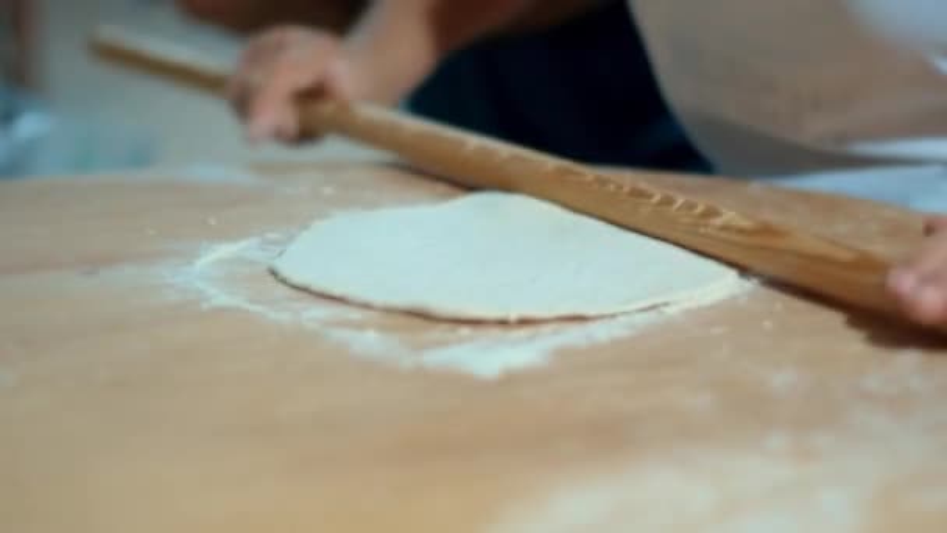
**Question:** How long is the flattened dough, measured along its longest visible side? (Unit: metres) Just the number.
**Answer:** 0.28

